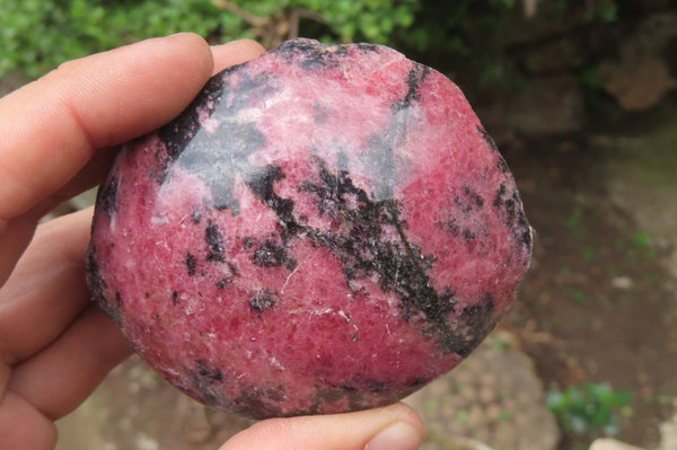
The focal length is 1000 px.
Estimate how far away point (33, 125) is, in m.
0.209
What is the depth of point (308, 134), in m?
0.204
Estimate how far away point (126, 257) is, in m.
0.214
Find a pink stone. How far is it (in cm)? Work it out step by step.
Pixel: (311, 232)
Edges: (91, 283), (515, 185)
Apparent size = √((515 − 91)² + (283 − 185)²) = 435 px
Physical size ≈ 9.0 cm
Distance from the camera = focal length × physical size ÷ apparent size = 1000 × 9.0 ÷ 435 = 20.7 cm
